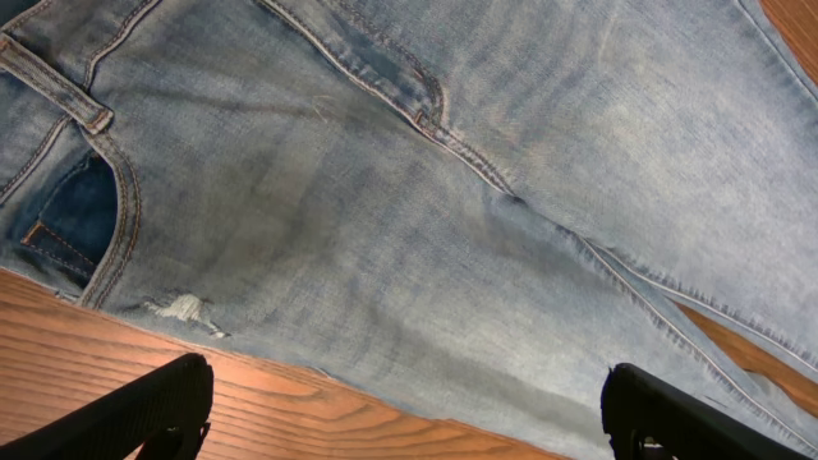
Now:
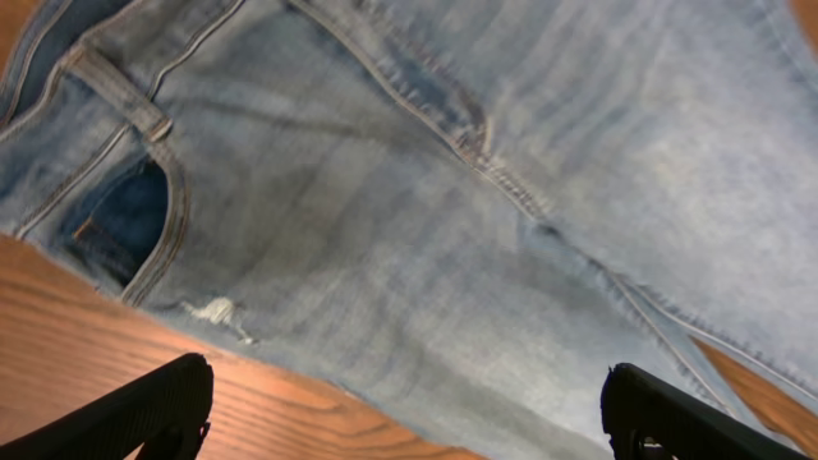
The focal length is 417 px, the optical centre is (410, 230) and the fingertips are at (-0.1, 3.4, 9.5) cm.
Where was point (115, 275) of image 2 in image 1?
[74, 279]
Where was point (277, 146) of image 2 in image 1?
[228, 131]
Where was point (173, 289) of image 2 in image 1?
[133, 289]
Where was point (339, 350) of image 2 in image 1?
[313, 335]
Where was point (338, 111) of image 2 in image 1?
[289, 91]
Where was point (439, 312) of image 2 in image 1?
[412, 288]
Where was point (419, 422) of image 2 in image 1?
[402, 398]
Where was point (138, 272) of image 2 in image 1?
[94, 275]
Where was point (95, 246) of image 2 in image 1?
[49, 249]
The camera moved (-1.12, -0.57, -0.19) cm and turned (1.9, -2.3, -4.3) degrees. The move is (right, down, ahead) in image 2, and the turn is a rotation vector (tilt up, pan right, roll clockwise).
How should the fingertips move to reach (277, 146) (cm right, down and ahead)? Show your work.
In image 1: (228, 131)
Lens distortion: small
Without the rotation = (228, 131) rotated by (-1.9, 2.3, 4.3) degrees = (256, 135)
Disparity in x = 256 − 277 = -21 px
Pixels from centre = 256 − 410 = -154 px
Depth = (focal length × move right − pixels from centre × move ahead) ÷ disparity = (417 × (-1.12) − (-154) × (-0.19)) ÷ (-21) = (-467.04 − 29.26) ÷ (-21) = -496.3 ÷ (-21) = 23.6 cm
Right of the camera = (x − centre x) × depth ÷ focal length = (277 − 410) × 23.6 ÷ 417 = -7.5 cm
Down from the camera = (y − centre y) × depth ÷ focal length = (146 − 230) × 23.6 ÷ 417 = -4.8 cm
From the fingertips = (right, down, depth) − fingertips = (-7.5, -4.8, 23.6) − (-0.1, 3.4, 9.5) = (-7.4, -8.2, 14.1) cm
Would closing now pinch that exact spot? no
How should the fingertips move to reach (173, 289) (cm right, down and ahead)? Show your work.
In image 1: (133, 289)
Lens distortion: small
Without the rotation = (133, 289) rotated by (-1.9, 2.3, 4.3) degrees = (151, 282)
Disparity in x = 151 − 173 = -22 px
Pixels from centre = 151 − 410 = -259 px
Depth = (focal length × move right − pixels from centre × move ahead) ÷ disparity = (417 × (-1.12) − (-259) × (-0.19)) ÷ (-22) = (-467.04 − 49.21) ÷ (-22) = -516.25 ÷ (-22) = 23.5 cm
Right of the camera = (x − centre x) × depth ÷ focal length = (173 − 410) × 23.5 ÷ 417 = -13.4 cm
Down from the camera = (y − centre y) × depth ÷ focal length = (289 − 230) × 23.5 ÷ 417 = 3.3 cm
From the fingertips = (right, down, depth) − fingertips = (-13.4, 3.3, 23.5) − (-0.1, 3.4, 9.5) = (-13.3, -0.1, 14.0) cm
Would closing now pinch that exact spot? no
